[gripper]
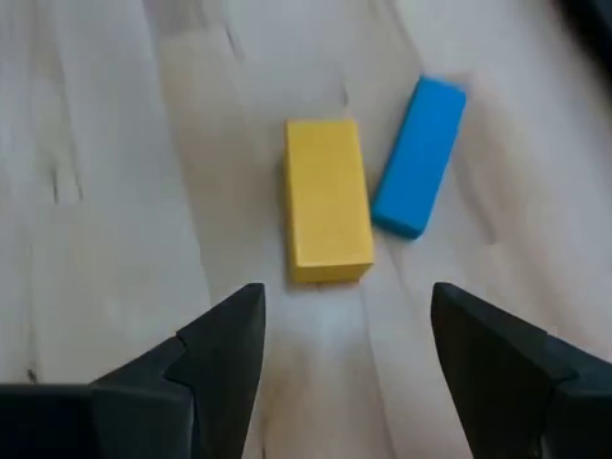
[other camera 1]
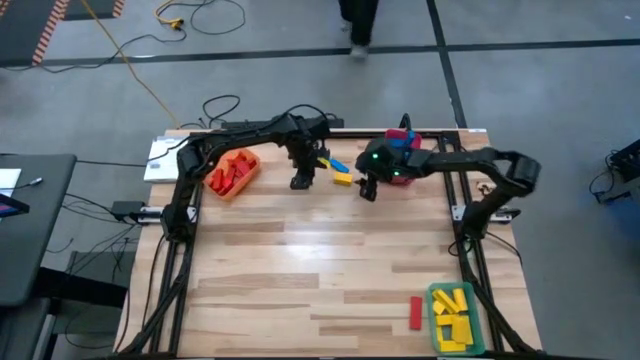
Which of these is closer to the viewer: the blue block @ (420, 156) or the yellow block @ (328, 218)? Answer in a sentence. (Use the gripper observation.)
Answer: The nearer to the camera, of the blue block @ (420, 156) and the yellow block @ (328, 218), is the yellow block.
